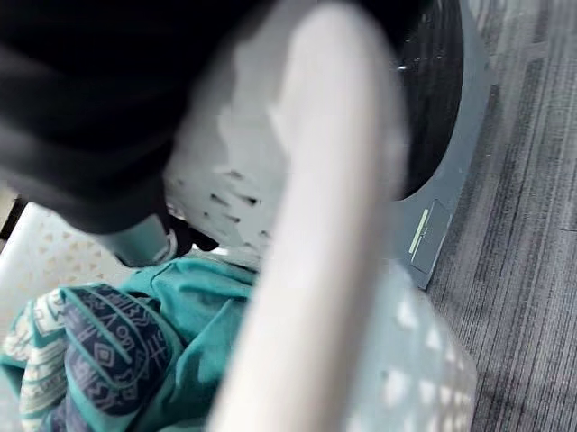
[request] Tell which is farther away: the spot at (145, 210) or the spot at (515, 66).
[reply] spot at (515, 66)
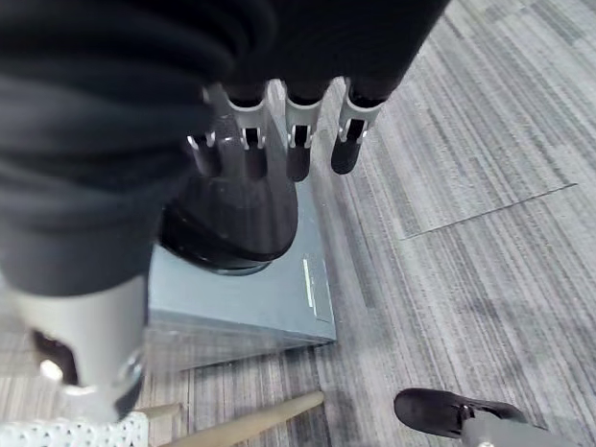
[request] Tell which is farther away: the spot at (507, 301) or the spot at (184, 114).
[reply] spot at (507, 301)
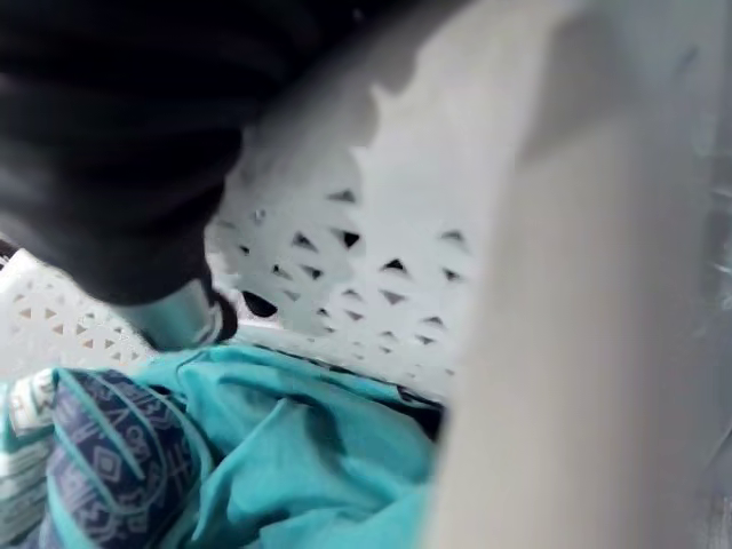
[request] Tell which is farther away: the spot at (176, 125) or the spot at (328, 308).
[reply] spot at (328, 308)
